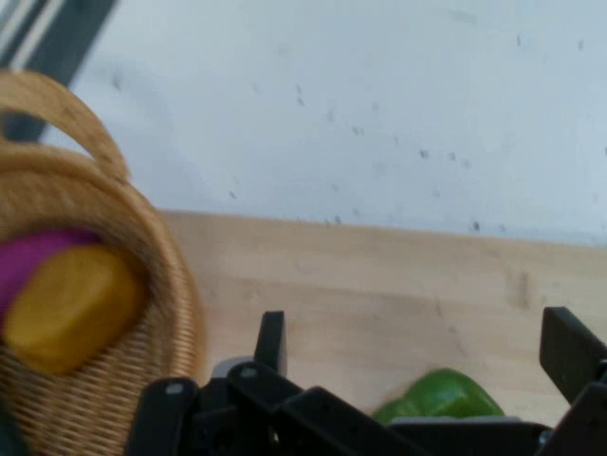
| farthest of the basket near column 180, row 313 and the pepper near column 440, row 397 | The basket |
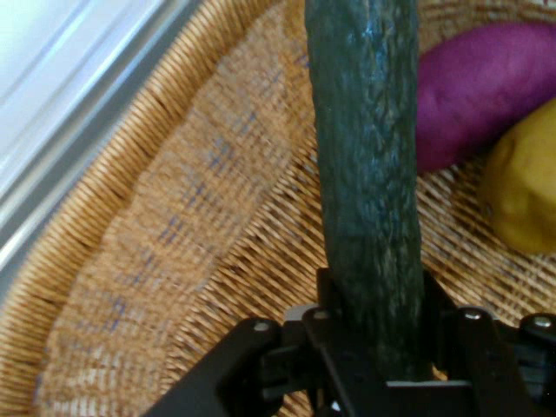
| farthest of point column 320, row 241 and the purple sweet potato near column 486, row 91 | Point column 320, row 241 |
